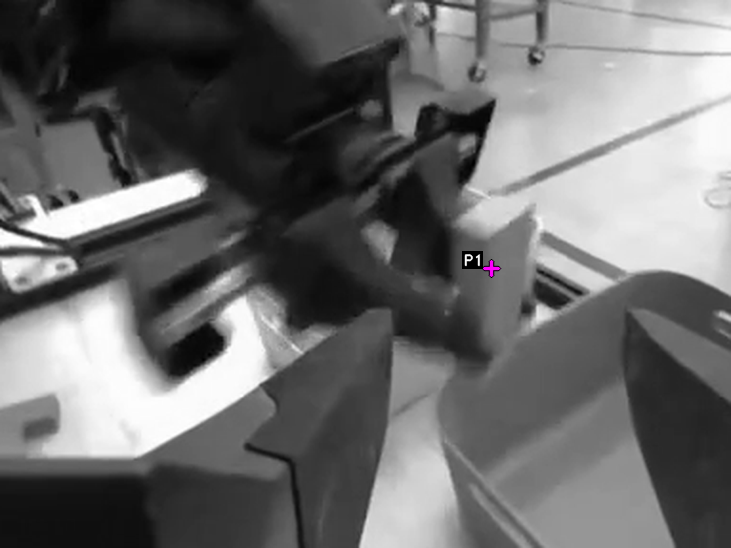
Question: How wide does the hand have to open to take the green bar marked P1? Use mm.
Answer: Approximately 26 mm.

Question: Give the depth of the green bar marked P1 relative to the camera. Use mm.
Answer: Approximately 200 mm.

